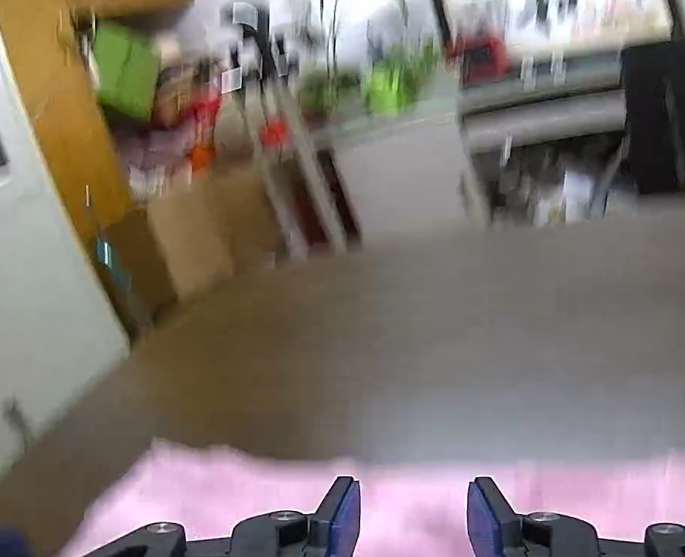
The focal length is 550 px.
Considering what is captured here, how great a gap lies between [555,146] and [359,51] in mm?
846

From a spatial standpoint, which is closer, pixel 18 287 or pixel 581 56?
pixel 18 287

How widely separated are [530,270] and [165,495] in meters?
0.331

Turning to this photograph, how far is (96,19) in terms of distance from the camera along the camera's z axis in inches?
74.07

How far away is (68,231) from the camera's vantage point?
4.279 feet

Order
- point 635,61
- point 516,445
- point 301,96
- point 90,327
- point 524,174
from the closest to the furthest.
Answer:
point 516,445
point 635,61
point 90,327
point 524,174
point 301,96

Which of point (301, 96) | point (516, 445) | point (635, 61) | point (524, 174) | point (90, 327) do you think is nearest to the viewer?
point (516, 445)

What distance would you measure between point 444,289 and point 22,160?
1.174 m

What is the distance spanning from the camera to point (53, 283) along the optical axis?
1250 millimetres

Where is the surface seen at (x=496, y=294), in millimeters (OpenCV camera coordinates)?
(121, 11, 435)

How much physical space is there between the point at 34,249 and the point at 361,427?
1.175 metres

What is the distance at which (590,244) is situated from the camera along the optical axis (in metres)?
0.465

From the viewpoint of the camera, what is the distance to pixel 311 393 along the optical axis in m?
0.392

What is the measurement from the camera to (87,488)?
1.249 ft

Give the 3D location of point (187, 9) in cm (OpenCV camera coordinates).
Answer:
(-75.7, -128.3, 238.9)

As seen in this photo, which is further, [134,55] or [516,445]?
[134,55]

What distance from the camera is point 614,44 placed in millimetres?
1672

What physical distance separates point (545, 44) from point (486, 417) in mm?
1860

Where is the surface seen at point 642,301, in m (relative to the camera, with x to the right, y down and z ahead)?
(0.203, 0.011, 0.347)

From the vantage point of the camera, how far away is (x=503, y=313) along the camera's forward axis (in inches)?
15.86

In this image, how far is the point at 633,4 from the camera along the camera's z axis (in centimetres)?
159.6

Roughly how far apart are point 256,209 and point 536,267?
1581 millimetres

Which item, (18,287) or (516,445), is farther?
(18,287)
